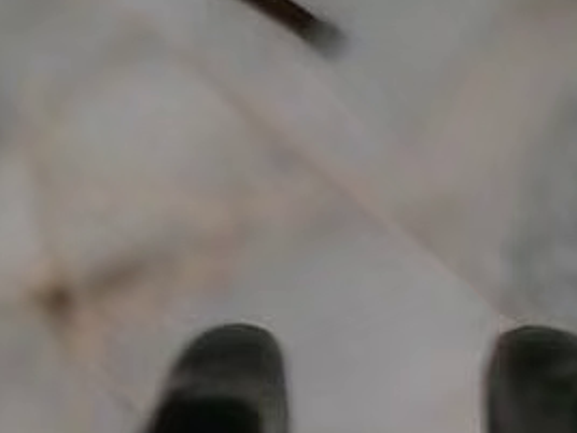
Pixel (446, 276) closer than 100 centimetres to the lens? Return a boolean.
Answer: true
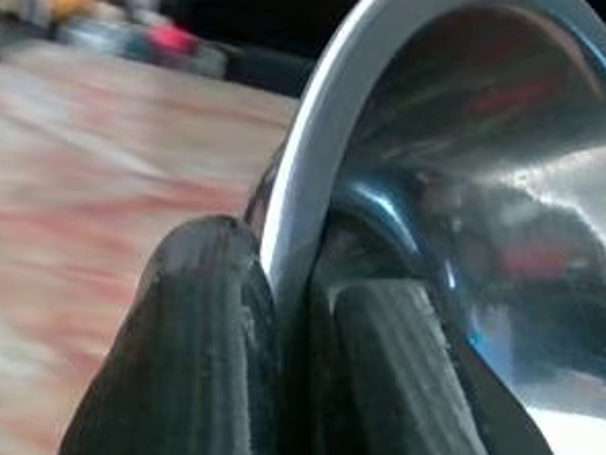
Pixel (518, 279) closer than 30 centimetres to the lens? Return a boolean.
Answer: true
